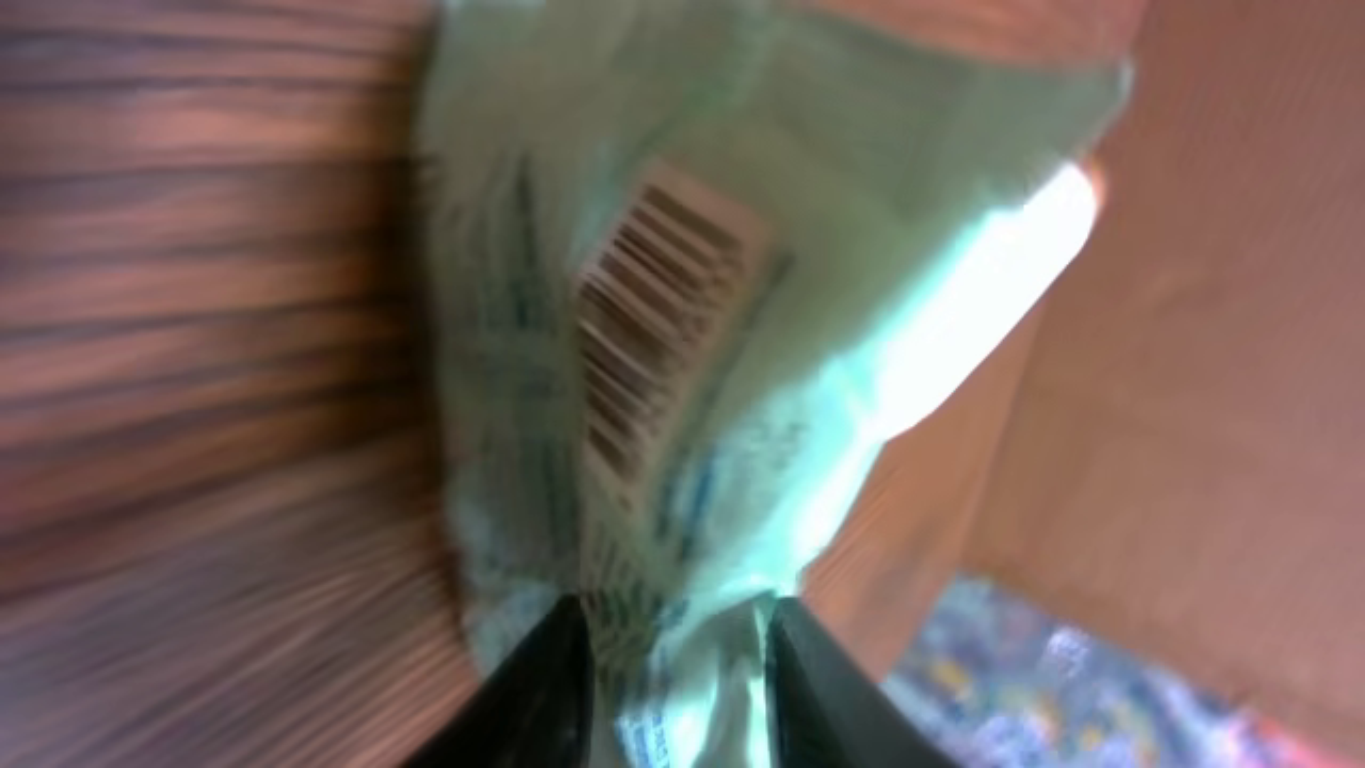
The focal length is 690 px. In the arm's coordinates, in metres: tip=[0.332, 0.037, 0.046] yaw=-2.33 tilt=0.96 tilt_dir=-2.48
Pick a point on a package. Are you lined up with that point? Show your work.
Package: at (760, 295)
Spot straight below the gripper: (524, 545)
Error right in the image ≈ 0.022 m
Error up in the image ≈ 0.042 m
Image right, in the arm's axes = (cos(yaw), sin(yaw)) = (cos(-2.33), sin(-2.33)) = (-0.688, -0.725)
Image up, in the arm's axes = (-sin(yaw), cos(yaw)) = (0.725, -0.688)
Move = error right · image right + error up · image up = 0.022 · (-0.688, -0.725) + 0.042 · (0.725, -0.688) = (0.015, -0.045) m
Target = tip + move = (0.332, 0.037) + (0.015, -0.045) = (0.347, -0.008) m
Length of the move = √(0.015² + (-0.045)²) = 0.047 m
Lined up (within 0.02 m)? 0.047 ≥ 0.02, so no
